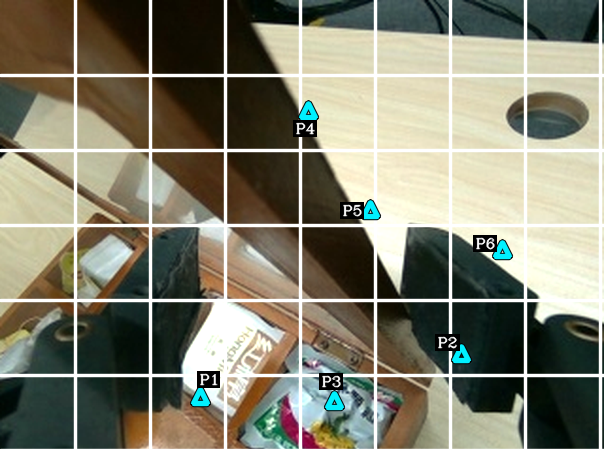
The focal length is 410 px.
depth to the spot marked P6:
26.4 cm
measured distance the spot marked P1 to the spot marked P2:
17.4 cm
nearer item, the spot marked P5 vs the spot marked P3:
The spot marked P3
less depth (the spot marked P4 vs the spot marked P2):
The spot marked P2
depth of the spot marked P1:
21.5 cm
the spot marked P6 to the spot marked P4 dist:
20.9 cm
